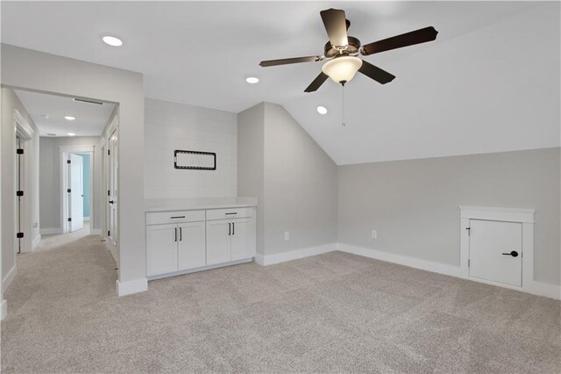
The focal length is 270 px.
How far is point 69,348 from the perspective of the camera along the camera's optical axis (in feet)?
6.58

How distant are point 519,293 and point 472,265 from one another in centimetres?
51

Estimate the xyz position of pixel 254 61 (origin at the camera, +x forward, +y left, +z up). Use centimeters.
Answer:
(284, 27, 131)

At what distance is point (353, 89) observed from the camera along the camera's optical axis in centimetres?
333

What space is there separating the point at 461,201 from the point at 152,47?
3.96 m

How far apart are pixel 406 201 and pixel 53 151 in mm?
8060

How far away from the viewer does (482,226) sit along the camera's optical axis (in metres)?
3.32

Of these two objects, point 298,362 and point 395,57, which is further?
point 395,57

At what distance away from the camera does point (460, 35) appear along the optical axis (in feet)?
7.63

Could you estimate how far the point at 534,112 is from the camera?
2654 millimetres

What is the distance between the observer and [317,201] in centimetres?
475

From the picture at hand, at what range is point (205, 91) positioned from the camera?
143 inches

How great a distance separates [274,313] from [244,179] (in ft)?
7.90

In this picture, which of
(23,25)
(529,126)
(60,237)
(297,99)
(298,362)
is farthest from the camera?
(60,237)

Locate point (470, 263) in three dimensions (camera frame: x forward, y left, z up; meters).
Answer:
(3.39, -2.37, -0.96)

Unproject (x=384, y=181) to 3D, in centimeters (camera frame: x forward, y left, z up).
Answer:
(436, -167, 9)

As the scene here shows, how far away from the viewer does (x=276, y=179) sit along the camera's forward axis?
4.17m

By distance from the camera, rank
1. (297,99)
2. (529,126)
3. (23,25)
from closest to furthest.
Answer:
(23,25), (529,126), (297,99)

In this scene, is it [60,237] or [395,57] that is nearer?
[395,57]

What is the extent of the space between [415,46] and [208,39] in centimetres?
189

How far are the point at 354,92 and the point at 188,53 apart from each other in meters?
1.96

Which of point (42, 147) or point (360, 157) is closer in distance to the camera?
point (360, 157)

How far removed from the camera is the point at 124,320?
2.42 m
